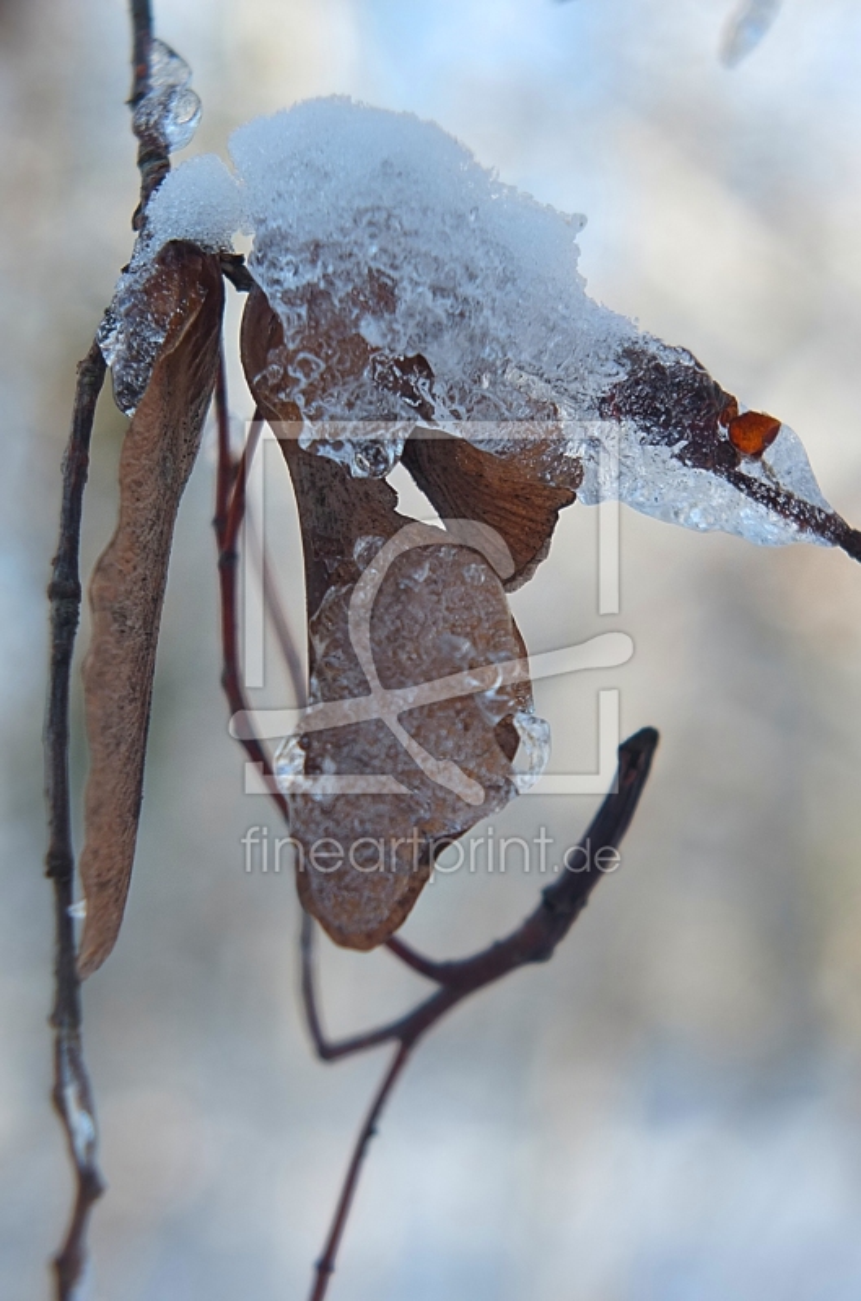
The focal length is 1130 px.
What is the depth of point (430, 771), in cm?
6.4
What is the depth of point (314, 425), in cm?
6.1
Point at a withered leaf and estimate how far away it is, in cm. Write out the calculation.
Position in the image: (144, 581)
Edge pixels: (85, 971), (189, 249)
Span in pixels = √((189 − 85)² + (971 − 249)²) = 729 px
Real span ≈ 3.9 cm
Depth = focal length × real span / span in pixels = 1130 × 3.9 / 729 = 6.0 cm
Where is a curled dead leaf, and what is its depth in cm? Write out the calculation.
Position in the image: (389, 682)
Edge pixels: (350, 355), (404, 916)
Span in pixels = √((404 − 350)² + (916 − 355)²) = 564 px
Real span ≈ 3.2 cm
Depth = focal length × real span / span in pixels = 1130 × 3.2 / 564 = 6.4 cm
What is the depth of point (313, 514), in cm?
6.6
